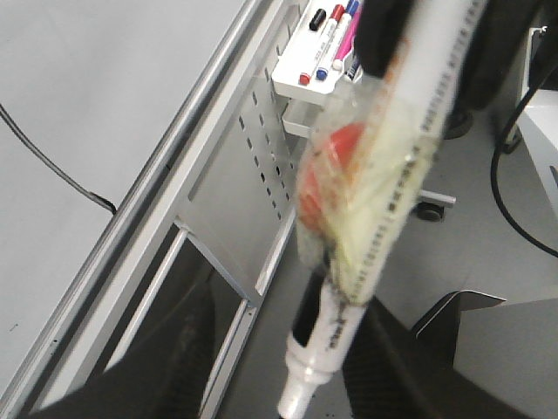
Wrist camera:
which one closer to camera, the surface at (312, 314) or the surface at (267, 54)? surface at (312, 314)
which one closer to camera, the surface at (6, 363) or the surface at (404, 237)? surface at (6, 363)
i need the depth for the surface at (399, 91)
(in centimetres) 7.9
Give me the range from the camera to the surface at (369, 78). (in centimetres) 8.9
